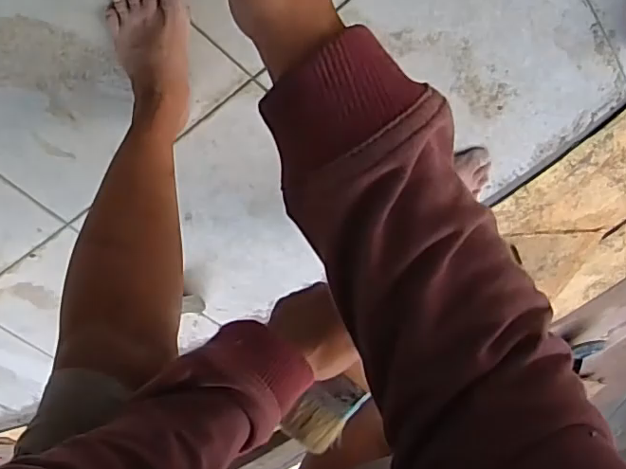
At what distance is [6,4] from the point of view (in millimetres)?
582

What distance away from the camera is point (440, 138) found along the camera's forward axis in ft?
0.92

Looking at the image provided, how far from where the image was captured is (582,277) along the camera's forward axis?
1.07 metres

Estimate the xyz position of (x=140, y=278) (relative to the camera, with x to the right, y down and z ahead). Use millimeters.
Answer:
(-143, 39, 479)

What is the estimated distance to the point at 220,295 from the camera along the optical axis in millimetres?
1004

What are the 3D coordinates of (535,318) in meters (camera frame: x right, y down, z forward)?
(0.106, 0.043, 0.259)

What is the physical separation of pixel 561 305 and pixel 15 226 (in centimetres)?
104.9

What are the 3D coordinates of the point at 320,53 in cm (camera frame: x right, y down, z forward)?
(0.5, -7.4, 23.7)

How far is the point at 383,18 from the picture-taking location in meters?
0.65

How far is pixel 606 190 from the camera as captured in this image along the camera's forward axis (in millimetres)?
893

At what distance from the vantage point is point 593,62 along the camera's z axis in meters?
0.71

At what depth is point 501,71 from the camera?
0.71 meters

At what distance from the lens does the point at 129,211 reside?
522 millimetres
